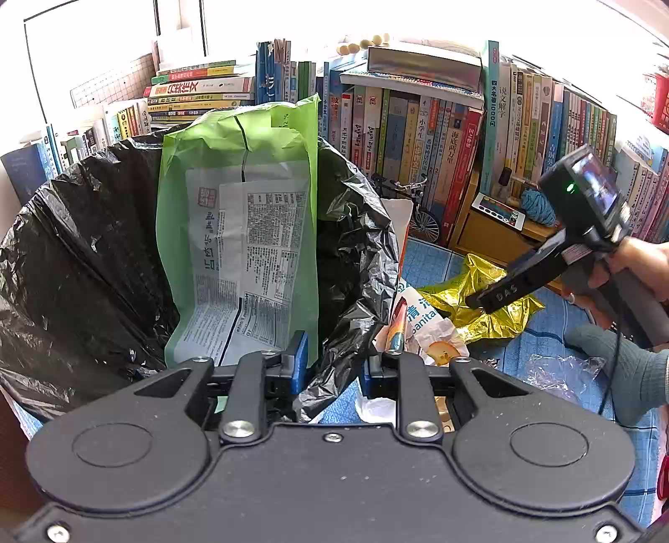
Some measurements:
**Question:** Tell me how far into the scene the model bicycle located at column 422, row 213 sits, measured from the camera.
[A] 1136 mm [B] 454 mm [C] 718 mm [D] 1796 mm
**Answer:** [B]

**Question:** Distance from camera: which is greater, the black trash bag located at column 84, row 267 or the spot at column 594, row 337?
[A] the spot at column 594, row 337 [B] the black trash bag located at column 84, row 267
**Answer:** [A]

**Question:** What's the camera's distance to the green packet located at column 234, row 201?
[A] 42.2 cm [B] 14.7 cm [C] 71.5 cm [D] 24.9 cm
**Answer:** [D]

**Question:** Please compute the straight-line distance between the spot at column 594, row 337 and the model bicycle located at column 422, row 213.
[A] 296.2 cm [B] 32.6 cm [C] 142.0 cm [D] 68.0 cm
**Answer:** [B]

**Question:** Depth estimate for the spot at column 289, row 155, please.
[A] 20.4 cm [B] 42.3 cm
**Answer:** [A]

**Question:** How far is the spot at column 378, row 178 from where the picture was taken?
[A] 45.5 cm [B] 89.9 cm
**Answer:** [A]

